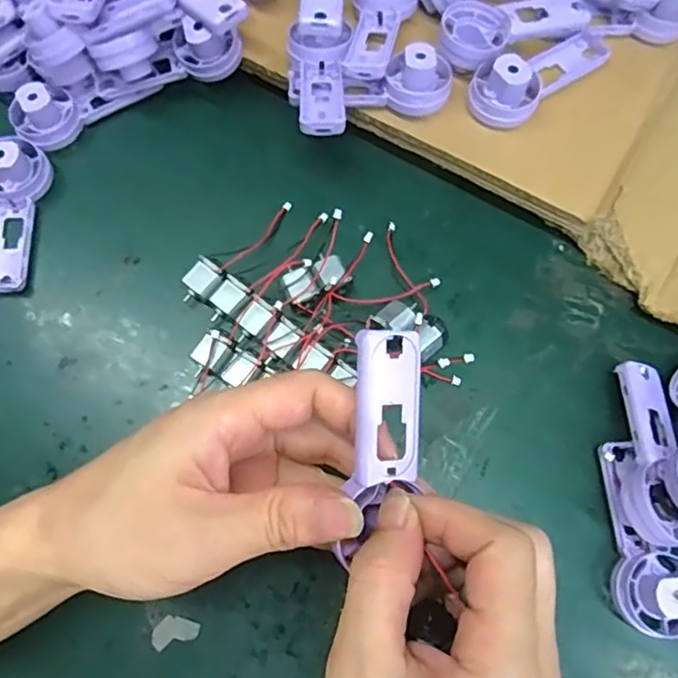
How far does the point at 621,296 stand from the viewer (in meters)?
0.347

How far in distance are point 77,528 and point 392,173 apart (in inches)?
10.51

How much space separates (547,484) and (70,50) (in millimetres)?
361

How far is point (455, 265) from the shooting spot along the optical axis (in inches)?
13.85

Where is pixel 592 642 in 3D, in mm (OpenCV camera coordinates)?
(126, 151, 291)

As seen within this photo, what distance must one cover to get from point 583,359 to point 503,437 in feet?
0.216

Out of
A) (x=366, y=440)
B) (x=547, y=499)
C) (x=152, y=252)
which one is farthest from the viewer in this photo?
(x=152, y=252)

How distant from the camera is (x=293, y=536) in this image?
0.674 ft

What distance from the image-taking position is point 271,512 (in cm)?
20.6

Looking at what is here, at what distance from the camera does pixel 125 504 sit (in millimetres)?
201

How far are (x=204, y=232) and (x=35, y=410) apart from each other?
13.7cm

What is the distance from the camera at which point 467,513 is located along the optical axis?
7.91 inches

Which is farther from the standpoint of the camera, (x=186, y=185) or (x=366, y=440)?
(x=186, y=185)

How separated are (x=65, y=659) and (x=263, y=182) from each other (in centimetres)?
27.8

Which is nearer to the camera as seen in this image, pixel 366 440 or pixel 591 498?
pixel 366 440

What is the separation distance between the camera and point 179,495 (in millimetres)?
201

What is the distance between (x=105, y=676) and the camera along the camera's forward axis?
0.286m

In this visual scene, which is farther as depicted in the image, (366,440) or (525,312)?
(525,312)

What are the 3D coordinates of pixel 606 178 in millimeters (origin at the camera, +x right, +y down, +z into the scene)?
(153, -91, 334)

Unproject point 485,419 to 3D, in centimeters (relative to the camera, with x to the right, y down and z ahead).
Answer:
(8.2, 4.5, 32.5)

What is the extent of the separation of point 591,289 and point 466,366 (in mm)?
91

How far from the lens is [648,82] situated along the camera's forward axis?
35.6cm

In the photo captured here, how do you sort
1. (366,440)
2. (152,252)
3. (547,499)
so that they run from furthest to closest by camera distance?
(152,252)
(547,499)
(366,440)
